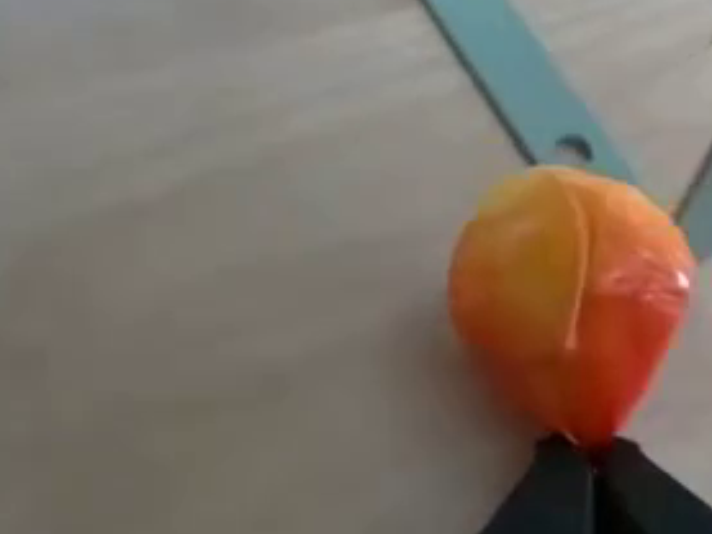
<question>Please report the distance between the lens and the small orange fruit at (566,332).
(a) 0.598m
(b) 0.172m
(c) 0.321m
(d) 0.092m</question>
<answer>(d) 0.092m</answer>
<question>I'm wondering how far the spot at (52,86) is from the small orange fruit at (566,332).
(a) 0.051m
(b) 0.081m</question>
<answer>(b) 0.081m</answer>
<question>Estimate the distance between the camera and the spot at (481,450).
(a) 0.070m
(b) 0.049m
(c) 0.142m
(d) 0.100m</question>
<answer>(d) 0.100m</answer>
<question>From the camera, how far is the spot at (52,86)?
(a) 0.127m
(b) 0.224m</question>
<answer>(a) 0.127m</answer>
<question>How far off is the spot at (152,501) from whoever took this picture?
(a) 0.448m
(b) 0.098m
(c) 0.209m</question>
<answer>(b) 0.098m</answer>
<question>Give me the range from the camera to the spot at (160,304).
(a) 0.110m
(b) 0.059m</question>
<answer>(a) 0.110m</answer>
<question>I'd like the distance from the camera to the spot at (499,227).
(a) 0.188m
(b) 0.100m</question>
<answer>(b) 0.100m</answer>
